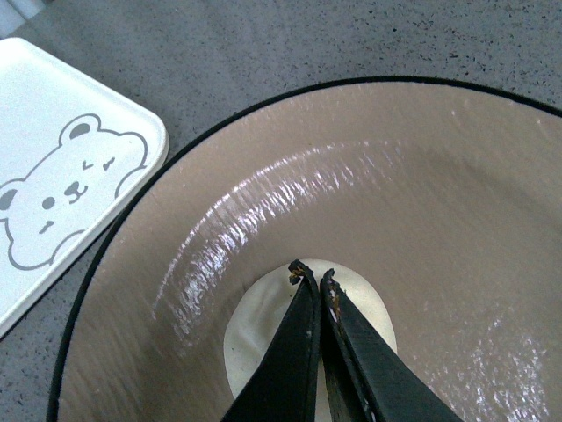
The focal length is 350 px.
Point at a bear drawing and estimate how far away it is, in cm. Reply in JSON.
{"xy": [76, 182], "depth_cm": 24.4}
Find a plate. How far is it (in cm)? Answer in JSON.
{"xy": [420, 184], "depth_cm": 15.3}
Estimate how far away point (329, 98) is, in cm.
16.2
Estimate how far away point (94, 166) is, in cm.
24.7
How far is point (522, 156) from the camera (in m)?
0.134
